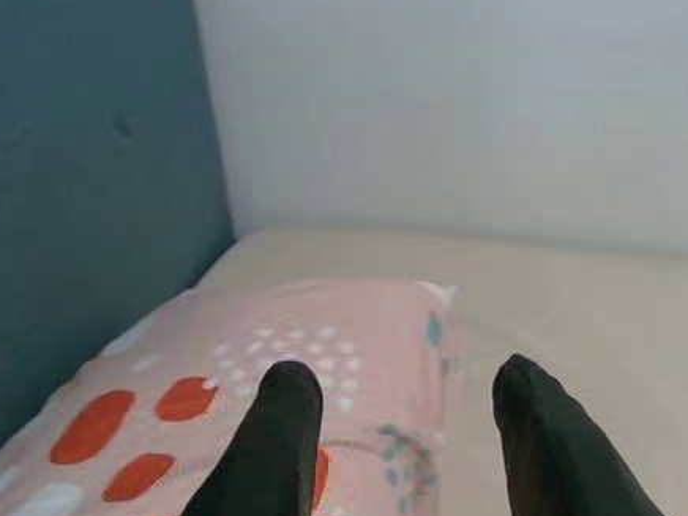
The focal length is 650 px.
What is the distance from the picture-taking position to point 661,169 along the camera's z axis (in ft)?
2.689

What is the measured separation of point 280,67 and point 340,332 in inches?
18.77

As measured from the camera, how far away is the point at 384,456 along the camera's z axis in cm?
47.8

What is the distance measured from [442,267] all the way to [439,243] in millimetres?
64

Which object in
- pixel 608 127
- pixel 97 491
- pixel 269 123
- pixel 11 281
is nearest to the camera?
pixel 97 491

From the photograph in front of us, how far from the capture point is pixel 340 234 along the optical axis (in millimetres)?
963

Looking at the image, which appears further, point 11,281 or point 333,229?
point 333,229

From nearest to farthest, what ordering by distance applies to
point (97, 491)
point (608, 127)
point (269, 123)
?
1. point (97, 491)
2. point (608, 127)
3. point (269, 123)

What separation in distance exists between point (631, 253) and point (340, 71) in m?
0.467

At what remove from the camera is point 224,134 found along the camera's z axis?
969mm

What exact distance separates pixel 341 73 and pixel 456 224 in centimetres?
26.7

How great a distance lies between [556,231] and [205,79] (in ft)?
1.761

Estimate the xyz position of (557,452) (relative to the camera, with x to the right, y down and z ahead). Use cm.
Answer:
(2.6, 2.4, 7.7)

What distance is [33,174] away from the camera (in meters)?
0.611

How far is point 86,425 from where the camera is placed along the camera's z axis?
480mm

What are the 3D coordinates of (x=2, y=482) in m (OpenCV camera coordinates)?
(-0.242, 0.159, 0.455)

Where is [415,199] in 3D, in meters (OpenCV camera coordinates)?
(0.104, -0.084, 0.935)

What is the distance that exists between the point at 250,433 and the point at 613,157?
845mm

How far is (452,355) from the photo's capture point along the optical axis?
0.728 metres

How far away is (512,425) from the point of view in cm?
9.5

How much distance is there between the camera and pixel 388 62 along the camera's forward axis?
86.3cm

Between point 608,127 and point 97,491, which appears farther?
point 608,127
